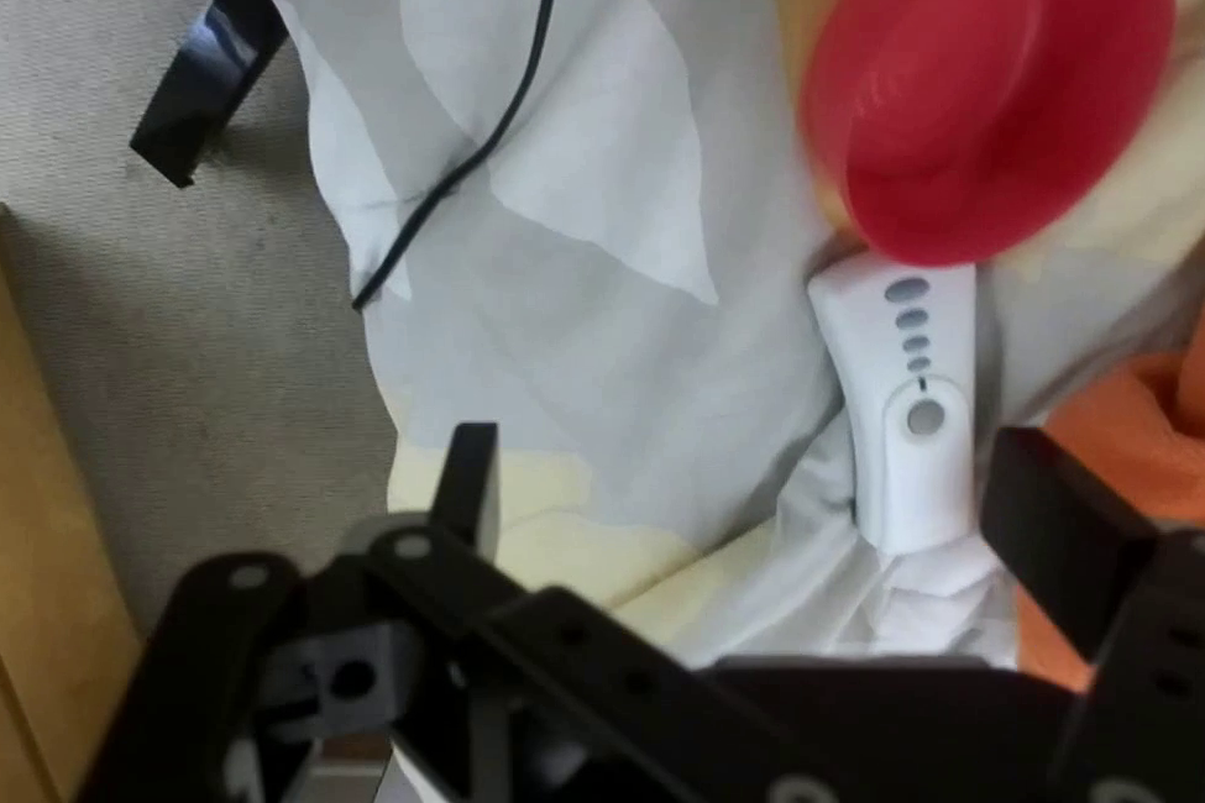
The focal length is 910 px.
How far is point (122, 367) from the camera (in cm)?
124.8
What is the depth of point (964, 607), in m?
0.41
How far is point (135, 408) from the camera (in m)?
1.27
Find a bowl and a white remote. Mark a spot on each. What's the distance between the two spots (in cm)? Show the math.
Bowl: pixel (990, 88), depth: about 33.4 cm
White remote: pixel (915, 408), depth: about 35.6 cm
Difference in the image plane: about 12.1 cm
Depth difference = 35.6 - 33.4 = 2.2 cm
Distance = sqrt(difference in the image plane^2 + depth difference^2) = sqrt(12.1^2 + 2.2^2) = 12.3 cm
